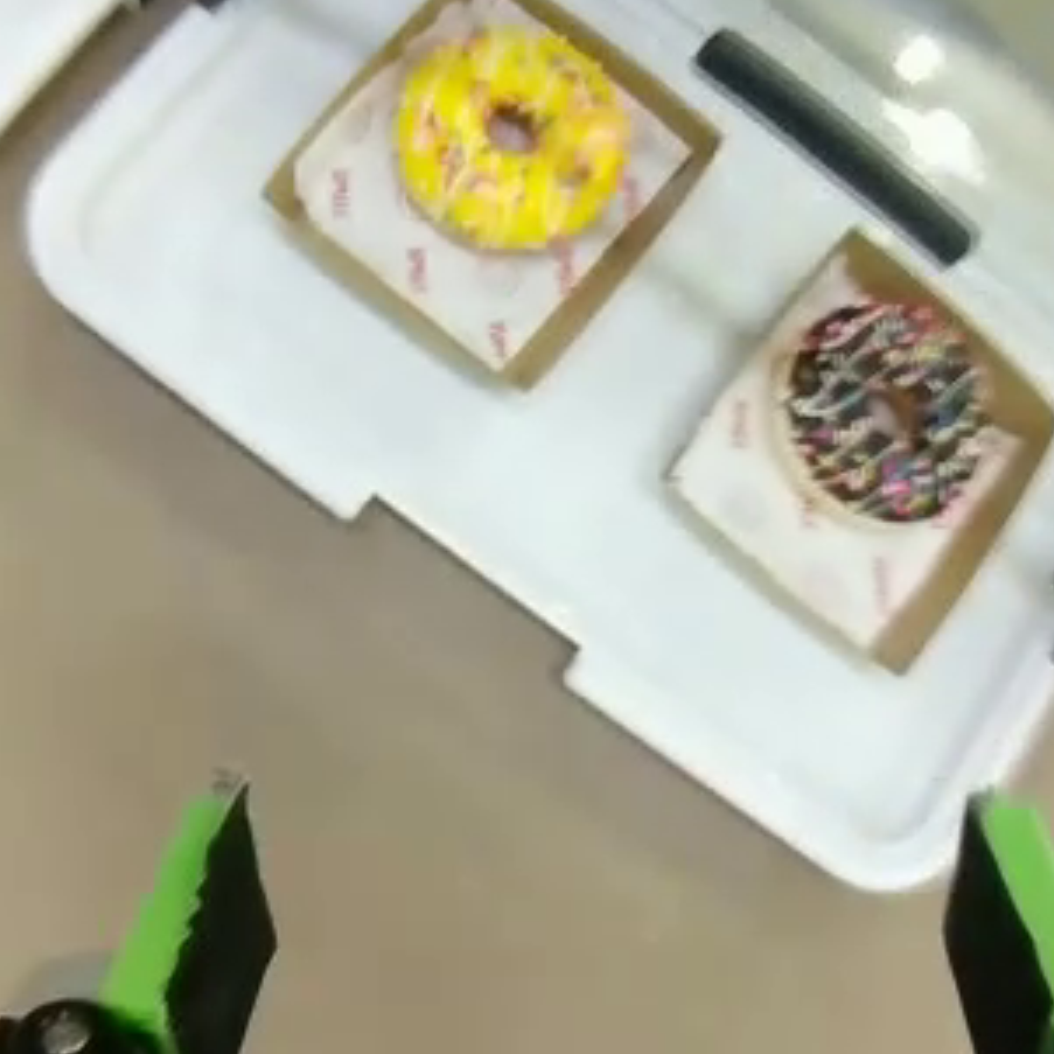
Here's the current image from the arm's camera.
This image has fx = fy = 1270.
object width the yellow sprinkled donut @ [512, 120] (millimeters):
92
